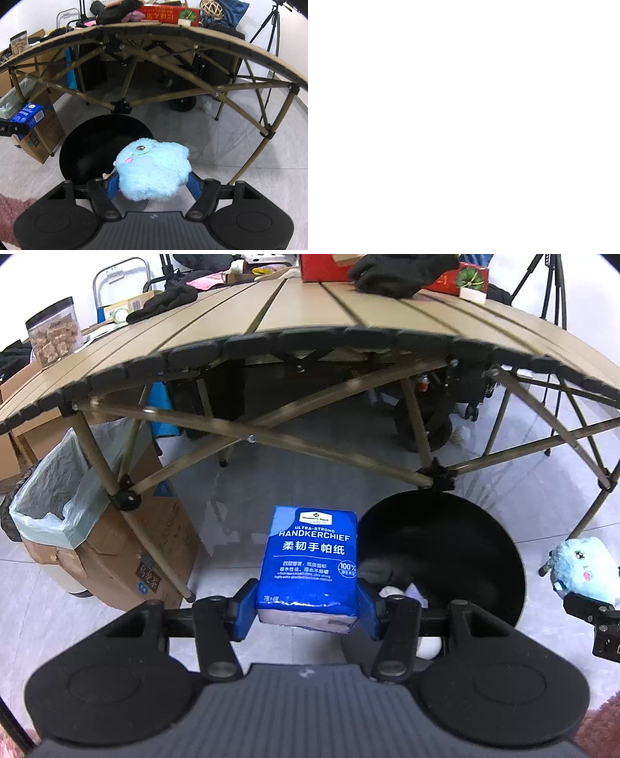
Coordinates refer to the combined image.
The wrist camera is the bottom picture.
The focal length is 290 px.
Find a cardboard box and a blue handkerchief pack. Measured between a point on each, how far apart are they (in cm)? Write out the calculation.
Cardboard box: pixel (128, 556), depth ≈ 37.7 cm
Blue handkerchief pack: pixel (310, 562), depth ≈ 14.9 cm
Offset in the image plane ≈ 27.8 cm
Depth offset = 37.7 - 14.9 = 22.8 cm
Straight-line distance = sqrt(offset in the image plane^2 + depth offset^2) = sqrt(27.8^2 + 22.8^2) = 36.0 cm
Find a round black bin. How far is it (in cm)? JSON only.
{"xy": [445, 559], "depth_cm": 40.6}
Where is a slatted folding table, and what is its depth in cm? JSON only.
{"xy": [310, 319], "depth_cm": 13.6}
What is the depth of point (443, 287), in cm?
32.8
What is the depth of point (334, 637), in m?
0.494
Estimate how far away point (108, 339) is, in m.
0.234
